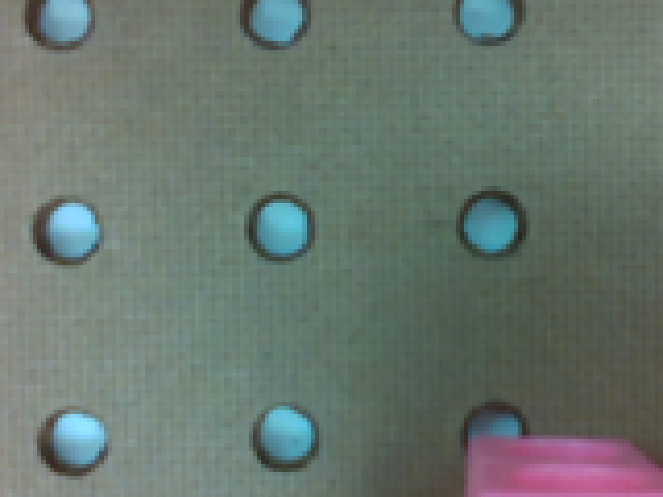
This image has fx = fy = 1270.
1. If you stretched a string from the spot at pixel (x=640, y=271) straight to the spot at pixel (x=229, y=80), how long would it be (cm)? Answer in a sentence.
My estimate is 5.4cm.
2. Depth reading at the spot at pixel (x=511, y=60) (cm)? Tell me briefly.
Estimated at 15.1cm.
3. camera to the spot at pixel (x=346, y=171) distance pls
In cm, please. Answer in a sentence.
I'd say 15.2cm.
